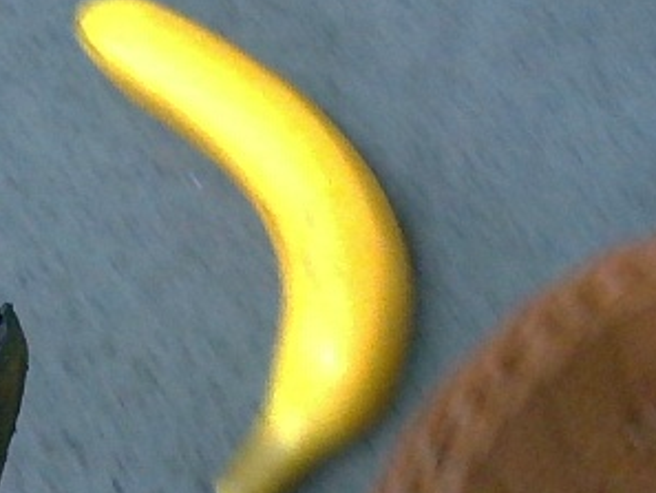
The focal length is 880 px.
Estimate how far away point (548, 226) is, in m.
0.29
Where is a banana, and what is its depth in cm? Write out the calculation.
Location: (316, 197)
Edge pixels: (207, 28), (335, 451)
Apparent span = √((335 − 207)² + (451 − 28)²) = 442 px
True span ≈ 14.4 cm
Distance from the camera = focal length × true span / apparent span = 880 × 14.4 / 442 = 28.7 cm
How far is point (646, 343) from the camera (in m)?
0.23
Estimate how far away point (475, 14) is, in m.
0.35
